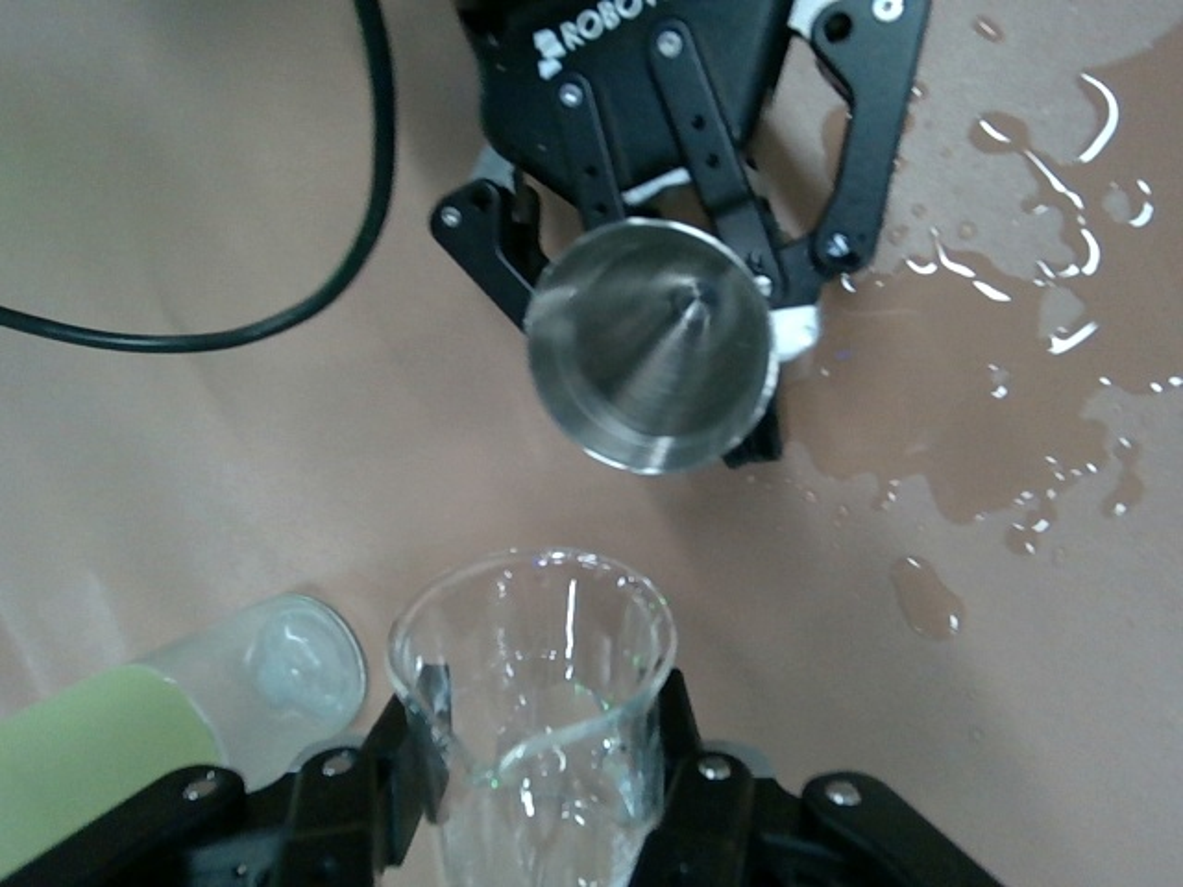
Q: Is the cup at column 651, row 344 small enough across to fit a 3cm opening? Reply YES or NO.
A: NO
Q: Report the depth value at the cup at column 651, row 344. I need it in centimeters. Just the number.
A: 17
